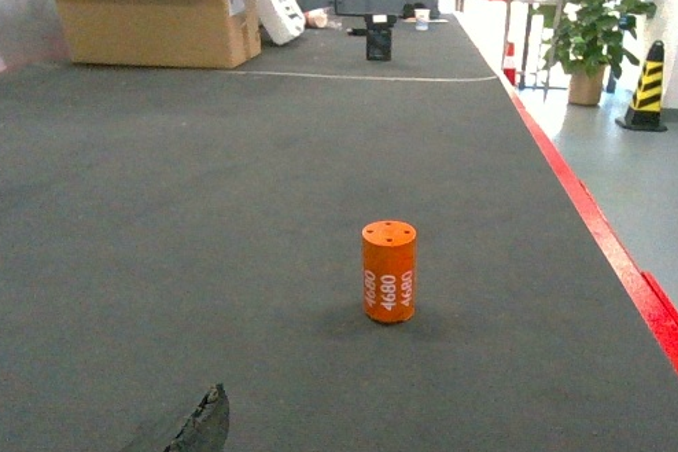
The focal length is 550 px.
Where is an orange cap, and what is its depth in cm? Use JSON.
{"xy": [389, 269], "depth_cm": 44.9}
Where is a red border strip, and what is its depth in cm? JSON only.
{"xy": [647, 298], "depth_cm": 52.7}
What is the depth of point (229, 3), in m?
1.439
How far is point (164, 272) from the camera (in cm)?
54.7
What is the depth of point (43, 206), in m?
0.680
